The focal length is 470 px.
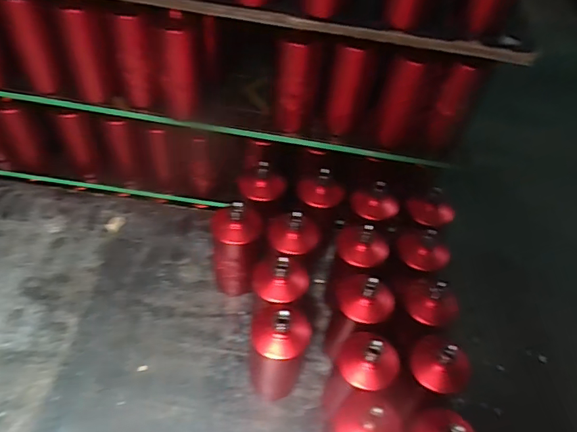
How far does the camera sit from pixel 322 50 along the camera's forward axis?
762mm

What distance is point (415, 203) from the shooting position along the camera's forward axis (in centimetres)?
82.1

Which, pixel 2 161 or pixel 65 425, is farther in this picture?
pixel 2 161

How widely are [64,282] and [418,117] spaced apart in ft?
2.288

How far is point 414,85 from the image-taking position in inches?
29.43

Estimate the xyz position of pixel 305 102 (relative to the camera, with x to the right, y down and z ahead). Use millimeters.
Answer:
(29, -197, 816)

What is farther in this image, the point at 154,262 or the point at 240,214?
the point at 154,262

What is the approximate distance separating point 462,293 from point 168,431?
1057mm

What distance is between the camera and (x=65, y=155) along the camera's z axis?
3.324 ft

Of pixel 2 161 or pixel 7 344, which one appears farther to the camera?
pixel 2 161

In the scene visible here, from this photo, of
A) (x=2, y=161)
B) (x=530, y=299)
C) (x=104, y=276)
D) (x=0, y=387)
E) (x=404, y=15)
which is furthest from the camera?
(x=530, y=299)

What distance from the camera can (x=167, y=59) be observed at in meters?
0.772

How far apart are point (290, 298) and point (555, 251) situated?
3.981 feet

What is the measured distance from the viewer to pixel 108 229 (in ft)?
3.106

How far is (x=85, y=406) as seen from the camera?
73.7cm

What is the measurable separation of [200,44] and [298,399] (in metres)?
0.611

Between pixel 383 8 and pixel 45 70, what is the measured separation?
0.595m

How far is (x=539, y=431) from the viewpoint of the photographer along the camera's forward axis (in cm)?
140.4

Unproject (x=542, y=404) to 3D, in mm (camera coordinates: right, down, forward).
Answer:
(770, 573, 1420)

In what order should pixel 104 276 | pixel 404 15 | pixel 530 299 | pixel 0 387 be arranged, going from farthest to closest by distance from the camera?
pixel 530 299 → pixel 104 276 → pixel 0 387 → pixel 404 15

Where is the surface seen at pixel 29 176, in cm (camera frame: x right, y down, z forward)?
(-59.2, -8.9, 106.9)

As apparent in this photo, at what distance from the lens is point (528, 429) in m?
1.405

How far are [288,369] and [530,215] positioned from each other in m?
1.140
